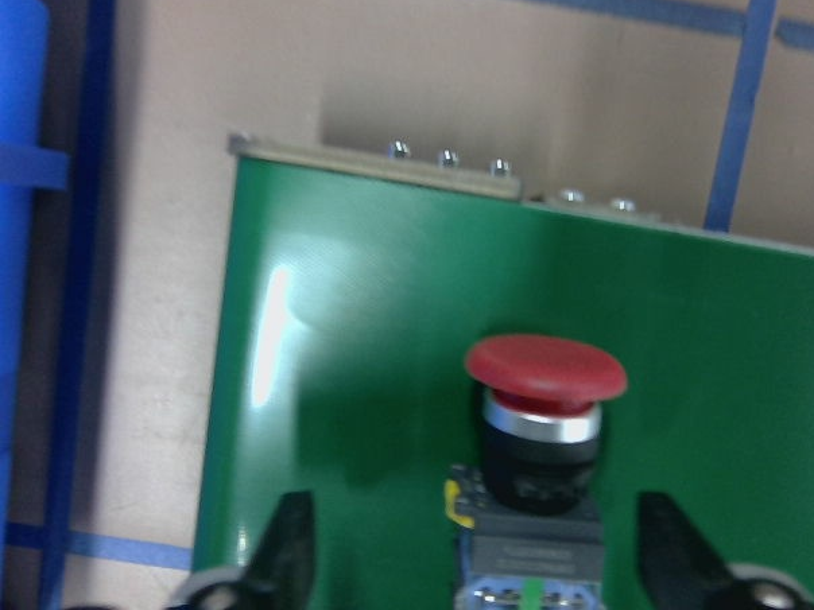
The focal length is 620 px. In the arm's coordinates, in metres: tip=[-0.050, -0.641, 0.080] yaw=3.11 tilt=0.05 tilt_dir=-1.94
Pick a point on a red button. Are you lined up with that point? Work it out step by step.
Red button: at (543, 375)
Spot straight below the gripper: (479, 495)
Gap right in the picture ≈ 0.017 m
Gap up in the picture ≈ 0.034 m
Picture right, in the arm's axes = (cos(yaw), sin(yaw)) = (cos(3.11), sin(3.11)) = (-1.000, 0.032)
Picture up, in the arm's axes = (-sin(yaw), cos(yaw)) = (-0.032, -1.000)
Move = gap right * picture right + gap up * picture up = 0.017 * (-1.000, 0.032) + 0.034 * (-0.032, -1.000) = (-0.018, -0.033) m
New position = tip + move = (-0.050, -0.641) + (-0.018, -0.033) = (-0.068, -0.674) m
Distance to move = sqrt((-0.018)^2 + (-0.033)^2) = 0.038 m
Lined up (within 0.02 m)? 0.038 >= 0.02, so no
